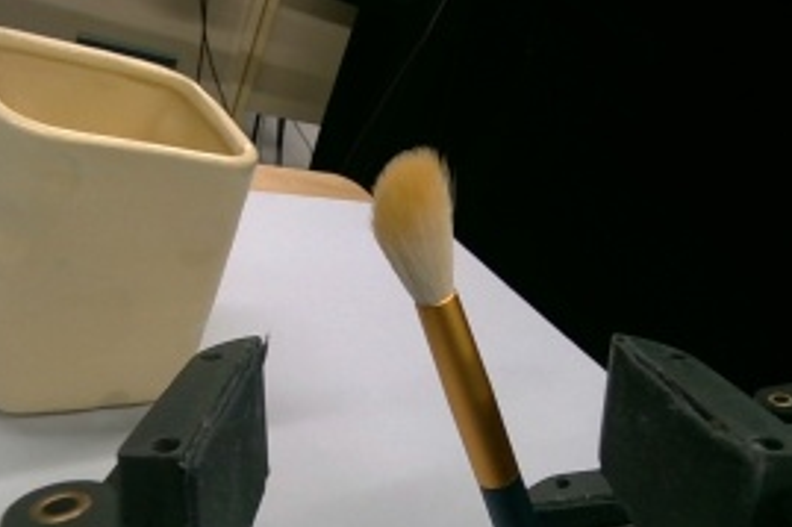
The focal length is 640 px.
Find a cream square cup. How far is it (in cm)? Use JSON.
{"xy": [98, 157], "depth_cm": 17.3}
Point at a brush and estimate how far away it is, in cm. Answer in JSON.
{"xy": [410, 192], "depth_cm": 8.6}
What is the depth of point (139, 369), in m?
0.232
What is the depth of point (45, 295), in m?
0.192
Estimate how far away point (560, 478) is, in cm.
13.2
